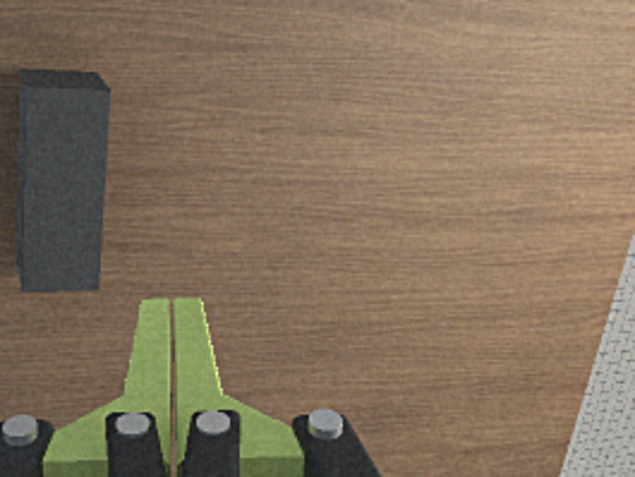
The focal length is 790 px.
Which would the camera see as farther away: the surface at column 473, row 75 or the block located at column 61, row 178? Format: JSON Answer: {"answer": "surface at column 473, row 75"}
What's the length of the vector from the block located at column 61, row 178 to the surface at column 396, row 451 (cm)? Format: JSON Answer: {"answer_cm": 33.9}
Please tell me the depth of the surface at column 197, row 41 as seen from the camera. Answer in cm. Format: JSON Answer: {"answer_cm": 41.8}
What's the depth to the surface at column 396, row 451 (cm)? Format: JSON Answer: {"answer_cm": 59.3}
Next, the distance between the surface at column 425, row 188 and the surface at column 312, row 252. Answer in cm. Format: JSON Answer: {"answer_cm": 8.3}
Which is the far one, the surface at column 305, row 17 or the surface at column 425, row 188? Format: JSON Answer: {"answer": "surface at column 425, row 188"}
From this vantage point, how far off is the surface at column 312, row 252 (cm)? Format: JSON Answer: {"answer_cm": 49.9}
